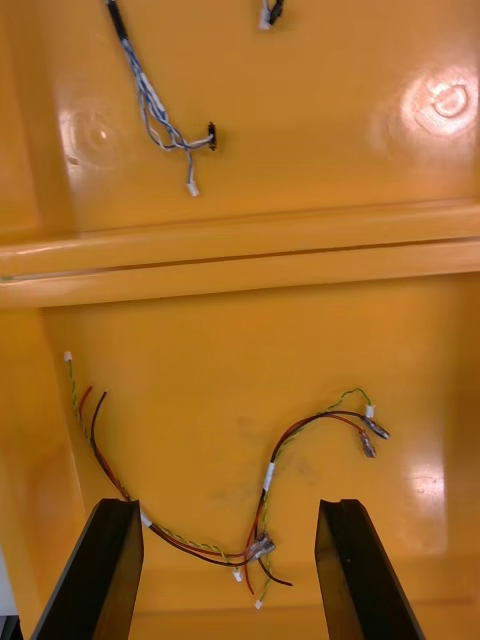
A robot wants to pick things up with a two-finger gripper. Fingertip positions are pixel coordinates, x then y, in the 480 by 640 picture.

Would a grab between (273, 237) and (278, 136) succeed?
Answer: No

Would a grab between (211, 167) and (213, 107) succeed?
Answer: Yes

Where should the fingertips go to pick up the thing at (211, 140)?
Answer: [[210, 103], [212, 171]]

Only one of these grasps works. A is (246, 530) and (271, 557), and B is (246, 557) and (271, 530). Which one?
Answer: A

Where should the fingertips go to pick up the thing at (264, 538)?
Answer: [[239, 534], [268, 560]]

